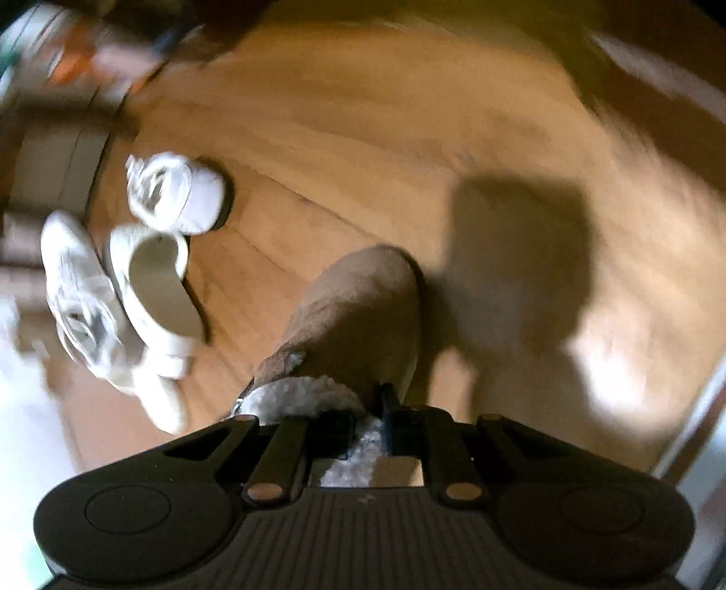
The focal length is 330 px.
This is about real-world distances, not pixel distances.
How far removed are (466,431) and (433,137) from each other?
22.0 cm

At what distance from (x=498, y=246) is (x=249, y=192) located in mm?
269

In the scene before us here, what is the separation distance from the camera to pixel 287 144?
12.25 inches

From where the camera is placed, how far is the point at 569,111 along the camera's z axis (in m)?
0.170

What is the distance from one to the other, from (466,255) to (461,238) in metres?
0.012

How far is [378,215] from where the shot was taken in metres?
0.255

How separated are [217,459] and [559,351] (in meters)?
0.197

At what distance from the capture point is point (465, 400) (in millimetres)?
221

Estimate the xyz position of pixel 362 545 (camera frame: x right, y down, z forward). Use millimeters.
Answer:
(-1, 35, 43)

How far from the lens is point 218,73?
0.412 meters

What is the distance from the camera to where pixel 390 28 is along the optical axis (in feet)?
0.796

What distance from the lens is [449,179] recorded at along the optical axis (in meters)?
0.223

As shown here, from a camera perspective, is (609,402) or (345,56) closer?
(609,402)

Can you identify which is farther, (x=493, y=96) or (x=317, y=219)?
(x=317, y=219)

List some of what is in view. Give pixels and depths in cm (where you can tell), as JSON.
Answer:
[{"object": "white sneaker", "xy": [177, 193], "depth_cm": 30.0}, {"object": "matching brown slipper", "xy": [363, 313]}]

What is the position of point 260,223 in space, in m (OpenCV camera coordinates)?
(-0.109, -0.093, 0.332)

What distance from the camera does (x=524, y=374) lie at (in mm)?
199

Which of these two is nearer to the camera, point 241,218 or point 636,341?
point 636,341
